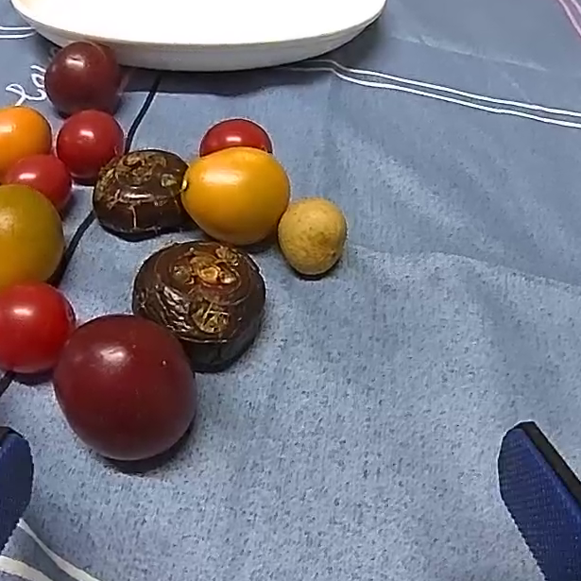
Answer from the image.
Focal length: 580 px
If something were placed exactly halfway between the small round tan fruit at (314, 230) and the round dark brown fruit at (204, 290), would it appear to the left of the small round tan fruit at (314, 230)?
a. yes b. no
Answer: a
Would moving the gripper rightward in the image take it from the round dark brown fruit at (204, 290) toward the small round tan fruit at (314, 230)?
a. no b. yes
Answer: b
